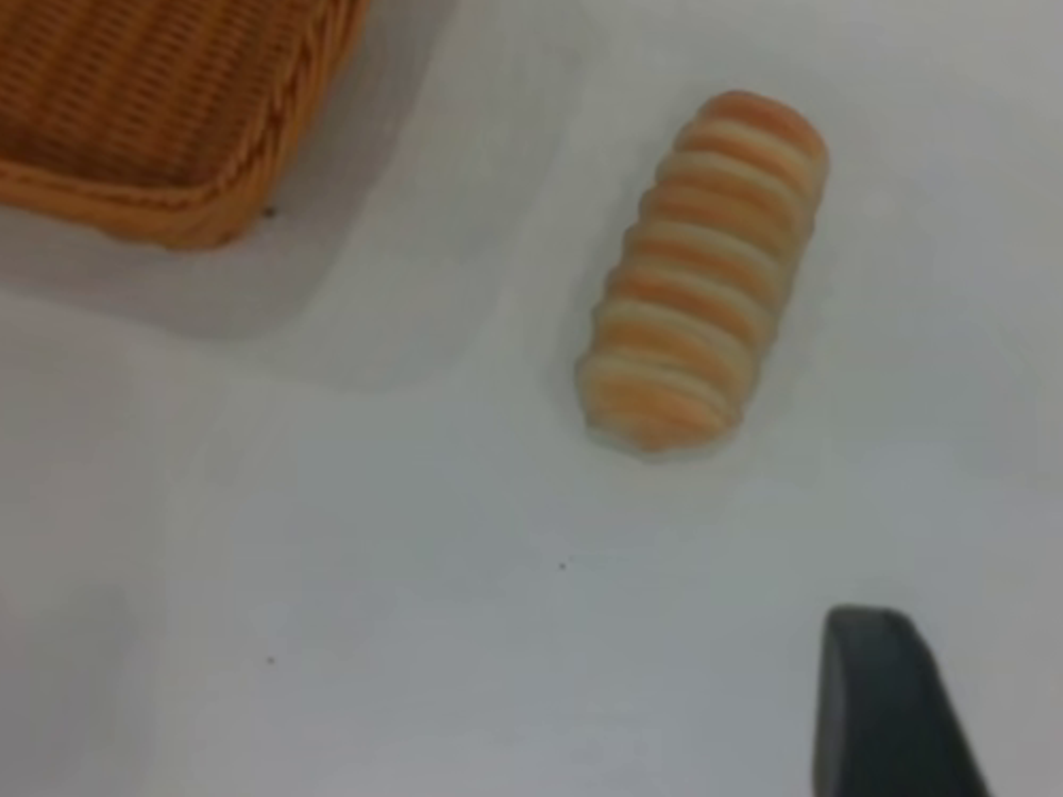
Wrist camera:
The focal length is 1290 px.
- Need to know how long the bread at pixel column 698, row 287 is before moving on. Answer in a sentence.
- It comes to about 0.141m.
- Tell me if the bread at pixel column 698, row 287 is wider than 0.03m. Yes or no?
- Yes.
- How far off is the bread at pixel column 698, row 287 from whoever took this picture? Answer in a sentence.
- The camera is 0.452m from the bread at pixel column 698, row 287.
